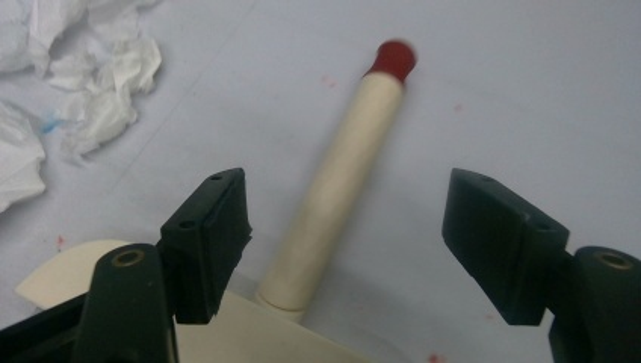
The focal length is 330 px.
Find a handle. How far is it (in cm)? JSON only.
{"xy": [297, 268], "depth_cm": 13.3}
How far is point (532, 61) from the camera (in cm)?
20.1
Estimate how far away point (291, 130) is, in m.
0.165
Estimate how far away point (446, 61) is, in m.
0.194
